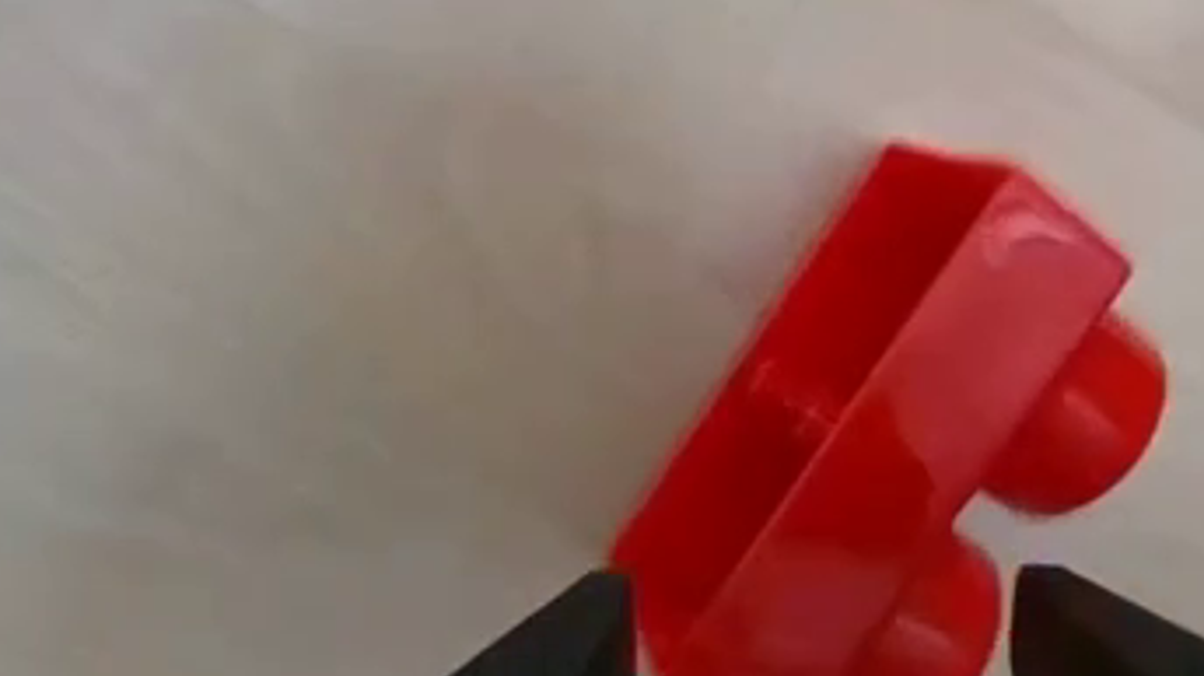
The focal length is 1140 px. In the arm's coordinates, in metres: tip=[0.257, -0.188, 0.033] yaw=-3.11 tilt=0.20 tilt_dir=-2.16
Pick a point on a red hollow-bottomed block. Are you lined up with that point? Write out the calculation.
Red hollow-bottomed block: at (943, 373)
Spot straight below the gripper: (795, 584)
Offset right in the picture: about 0.016 m
Offset up in the picture: about 0.022 m
Picture right, in the arm's axes = (cos(yaw), sin(yaw)) = (cos(-3.11), sin(-3.11)) = (-1.000, -0.032)
Picture up, in the arm's axes = (-sin(yaw), cos(yaw)) = (0.032, -1.000)
Move = offset right * picture right + offset up * picture up = 0.016 * (-1.000, -0.032) + 0.022 * (0.032, -1.000) = (-0.015, -0.023) m
Target = tip + move = (0.257, -0.188) + (-0.015, -0.023) = (0.242, -0.211) m
Distance to move = sqrt((-0.015)^2 + (-0.023)^2) = 0.027 m
Lined up (within 0.02 m)? 0.027 >= 0.02, so no
